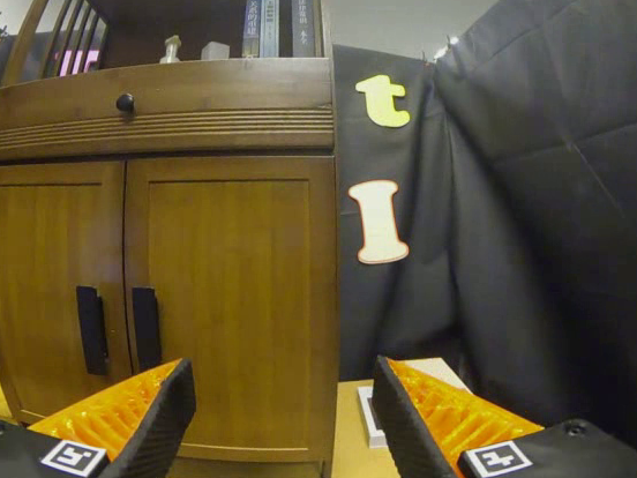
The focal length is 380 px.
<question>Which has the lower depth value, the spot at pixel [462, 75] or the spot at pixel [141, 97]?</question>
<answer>The spot at pixel [141, 97].</answer>
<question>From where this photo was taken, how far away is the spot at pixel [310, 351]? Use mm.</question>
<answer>461 millimetres.</answer>
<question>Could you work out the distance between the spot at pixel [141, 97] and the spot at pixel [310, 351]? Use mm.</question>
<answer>450 millimetres.</answer>
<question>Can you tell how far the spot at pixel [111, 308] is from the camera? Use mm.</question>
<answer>433 millimetres.</answer>
